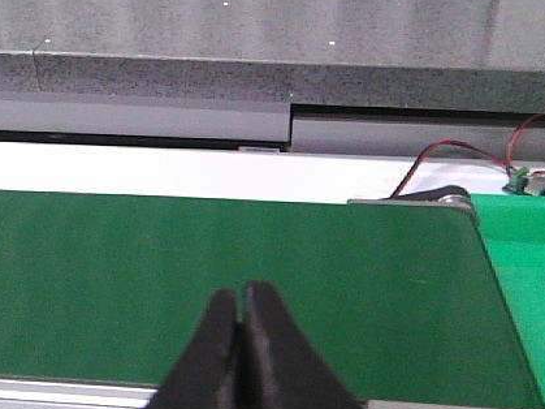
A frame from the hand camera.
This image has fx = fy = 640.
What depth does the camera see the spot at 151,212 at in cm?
39.5 centimetres
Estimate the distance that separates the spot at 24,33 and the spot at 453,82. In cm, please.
39.3 centimetres
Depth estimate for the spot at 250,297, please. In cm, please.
10.9 centimetres
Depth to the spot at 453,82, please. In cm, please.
54.1 centimetres
